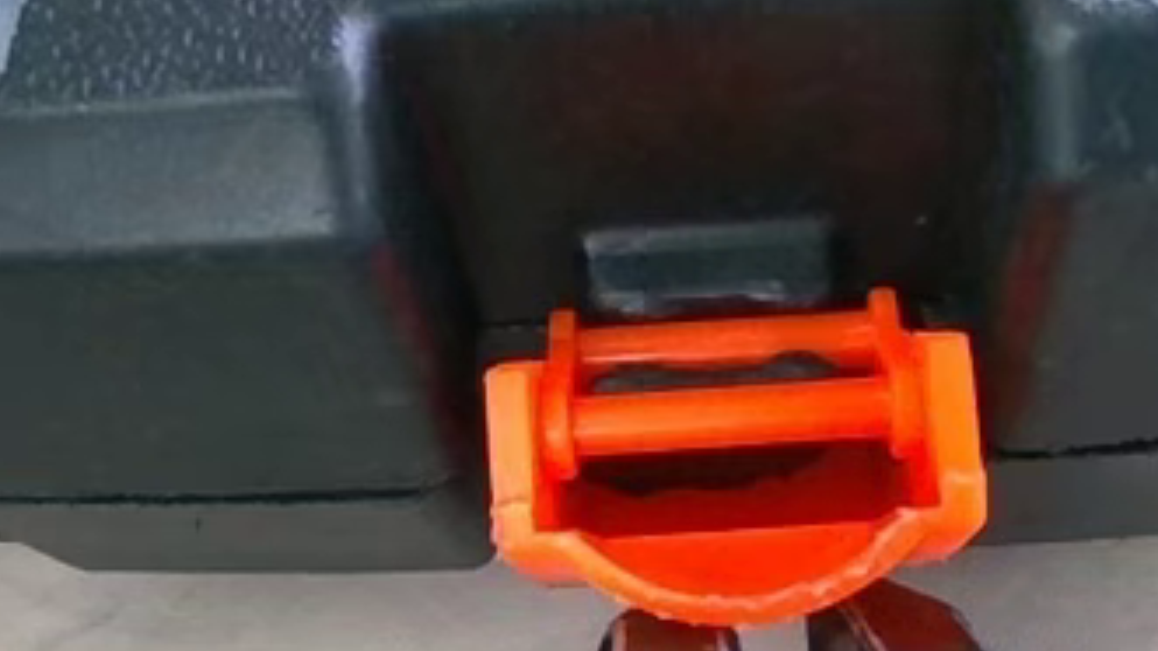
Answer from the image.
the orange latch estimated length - 2.8 cm
